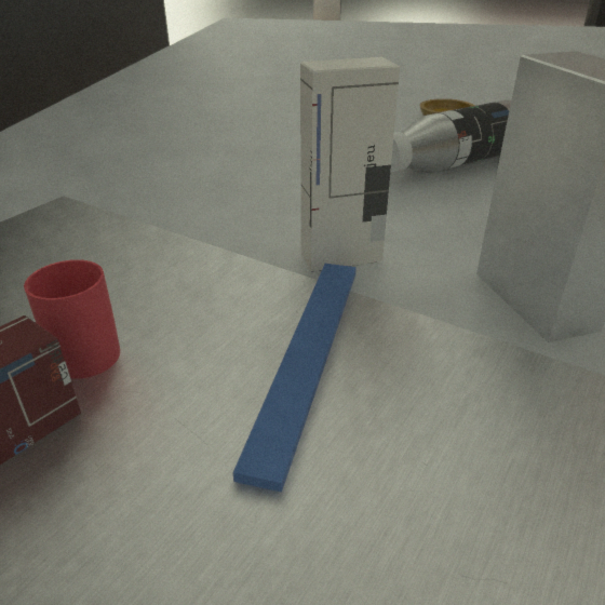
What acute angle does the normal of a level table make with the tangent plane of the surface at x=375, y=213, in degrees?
0
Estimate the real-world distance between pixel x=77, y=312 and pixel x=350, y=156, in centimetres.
17
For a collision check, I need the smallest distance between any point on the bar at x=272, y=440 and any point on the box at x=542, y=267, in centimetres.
7
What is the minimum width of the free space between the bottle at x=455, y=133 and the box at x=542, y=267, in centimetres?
14
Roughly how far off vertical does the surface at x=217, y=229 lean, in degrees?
90
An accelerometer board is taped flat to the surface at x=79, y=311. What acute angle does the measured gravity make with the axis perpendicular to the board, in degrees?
90
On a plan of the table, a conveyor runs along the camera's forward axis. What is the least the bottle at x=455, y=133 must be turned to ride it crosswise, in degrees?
31
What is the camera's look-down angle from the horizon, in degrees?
34
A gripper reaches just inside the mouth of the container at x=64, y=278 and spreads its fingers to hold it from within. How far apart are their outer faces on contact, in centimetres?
3
